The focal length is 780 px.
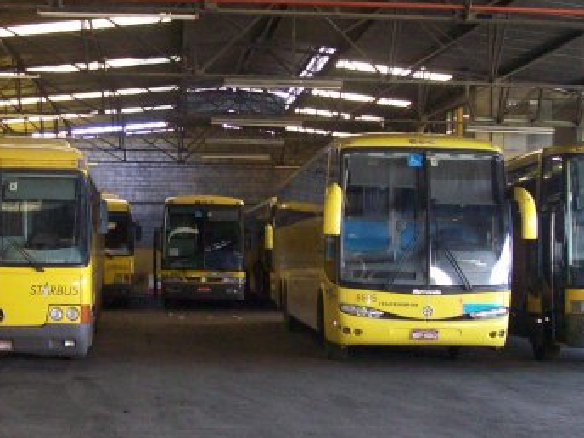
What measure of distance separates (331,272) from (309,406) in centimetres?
305

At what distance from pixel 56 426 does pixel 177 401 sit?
175 cm

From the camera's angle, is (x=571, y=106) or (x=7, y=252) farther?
(x=571, y=106)

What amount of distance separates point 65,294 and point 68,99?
1884 cm

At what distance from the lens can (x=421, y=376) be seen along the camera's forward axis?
11.2 meters

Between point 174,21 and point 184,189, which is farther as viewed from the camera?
point 184,189

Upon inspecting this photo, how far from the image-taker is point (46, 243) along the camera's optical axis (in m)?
10.1

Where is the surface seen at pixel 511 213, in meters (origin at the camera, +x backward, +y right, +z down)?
(-12.10, 3.23, -0.07)

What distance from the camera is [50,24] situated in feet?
59.3

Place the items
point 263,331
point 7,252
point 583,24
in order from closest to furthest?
point 7,252
point 583,24
point 263,331

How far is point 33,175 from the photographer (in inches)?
405

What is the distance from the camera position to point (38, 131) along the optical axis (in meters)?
33.1

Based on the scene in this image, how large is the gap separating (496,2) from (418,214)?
8.47m

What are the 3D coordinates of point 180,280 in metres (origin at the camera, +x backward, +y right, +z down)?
(-21.48, -3.11, 1.73)

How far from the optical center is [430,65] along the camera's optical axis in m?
22.8

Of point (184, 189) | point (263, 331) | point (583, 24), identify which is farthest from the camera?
point (184, 189)

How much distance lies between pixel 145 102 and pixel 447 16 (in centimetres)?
1710

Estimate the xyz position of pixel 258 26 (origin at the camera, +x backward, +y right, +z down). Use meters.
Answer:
(-21.49, -0.94, -5.22)

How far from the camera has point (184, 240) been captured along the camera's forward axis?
71.0ft

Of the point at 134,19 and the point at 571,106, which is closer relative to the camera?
the point at 134,19

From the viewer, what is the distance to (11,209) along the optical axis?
1015 centimetres

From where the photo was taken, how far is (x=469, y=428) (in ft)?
26.2

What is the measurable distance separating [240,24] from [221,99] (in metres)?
8.61
